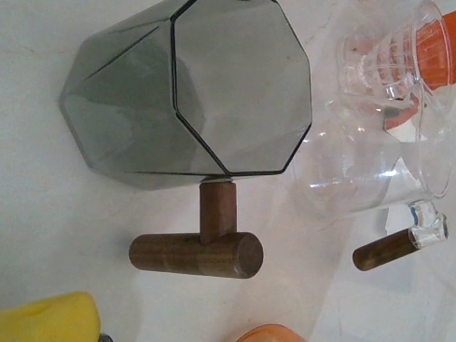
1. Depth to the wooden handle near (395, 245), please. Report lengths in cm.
31.1 cm
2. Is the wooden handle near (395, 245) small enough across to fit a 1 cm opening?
no
